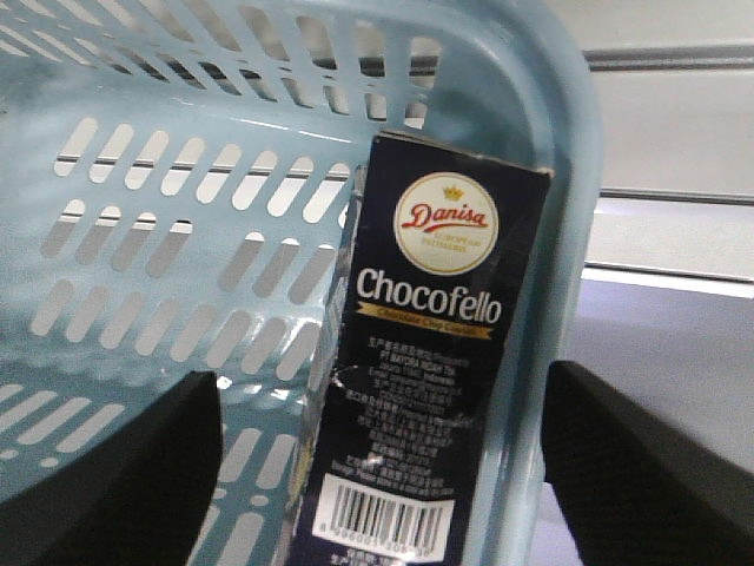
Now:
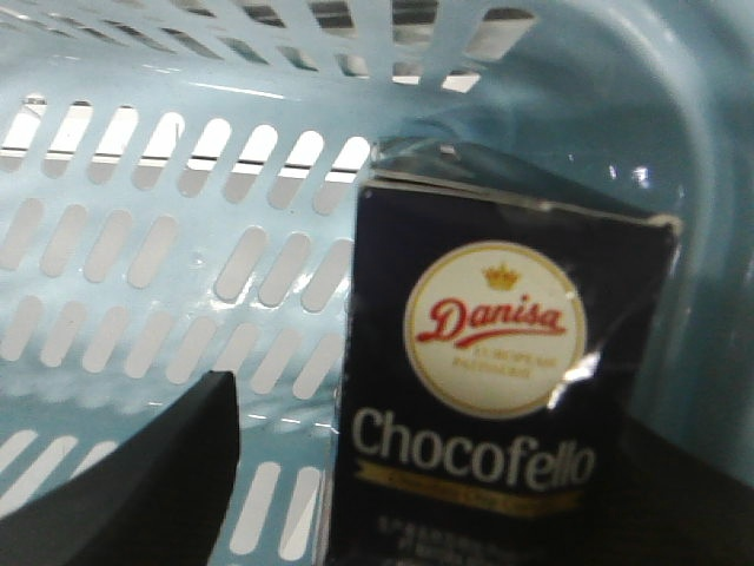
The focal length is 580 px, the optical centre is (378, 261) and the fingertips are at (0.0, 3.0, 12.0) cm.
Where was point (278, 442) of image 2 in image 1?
[261, 415]
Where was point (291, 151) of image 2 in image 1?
[288, 172]
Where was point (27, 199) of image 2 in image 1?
[72, 199]
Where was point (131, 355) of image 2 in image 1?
[142, 335]
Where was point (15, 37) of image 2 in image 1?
[79, 71]
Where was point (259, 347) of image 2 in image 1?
[250, 332]
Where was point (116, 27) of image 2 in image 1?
[165, 62]
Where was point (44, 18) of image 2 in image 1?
[113, 51]
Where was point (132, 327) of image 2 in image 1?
[145, 310]
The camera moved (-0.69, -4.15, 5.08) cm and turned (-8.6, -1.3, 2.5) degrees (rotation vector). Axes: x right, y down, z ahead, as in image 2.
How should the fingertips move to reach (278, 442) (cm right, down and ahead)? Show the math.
In image 1: (261, 415)
Lens distortion: small
Without the rotation = (261, 415) rotated by (8.6, 1.3, -2.5) degrees = (282, 329)
Disparity in y = 329 - 442 = -113 px
Pixels from centre = 329 - 261 = 68 px
Depth = (focal length * move down - pixels from centre * move ahead) / disparity = (580 * (-4.15) - 68 * 5.08) / (-113) = (-2407 - 345.44) / (-113) = -2752.44 / (-113) = 24.4 cm
Right of the camera = (x - centre x) * depth / focal length = (278 - 378) * 24.4 / 580 = -4.2 cm
Down from the camera = (y - centre y) * depth / focal length = (442 - 261) * 24.4 / 580 = 7.6 cm
From the fingertips = (right, down, depth) - fingertips = (-4.2, 7.6, 24.4) - (0.0, 3.0, 12.0) = (-4.2, 4.6, 12.4) cm
Would the fingertips close on that exact spot? no
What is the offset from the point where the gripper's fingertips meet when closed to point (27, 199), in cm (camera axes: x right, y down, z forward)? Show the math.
In image 1: (72, 199)
Lens distortion: small
Without the rotation = (72, 199) rotated by (8.6, 1.3, -2.5) degrees = (77, 124)
Disparity in y = 124 - 199 = -75 px
Pixels from centre = 124 - 261 = -137 px
Depth = (focal length * move down - pixels from centre * move ahead) / disparity = (580 * (-4.15) - (-137) * 5.08) / (-75) = (-2407 - (-695.96)) / (-75) = -1711.04 / (-75) = 22.8 cm
Right of the camera = (x - centre x) * depth / focal length = (27 - 378) * 22.8 / 580 = -13.8 cm
Down from the camera = (y - centre y) * depth / focal length = (199 - 261) * 22.8 / 580 = -2.4 cm
From the fingertips = (right, down, depth) - fingertips = (-13.8, -2.4, 22.8) - (0.0, 3.0, 12.0) = (-13.8, -5.4, 10.8) cm
Would the fingertips close on that exact spot? no
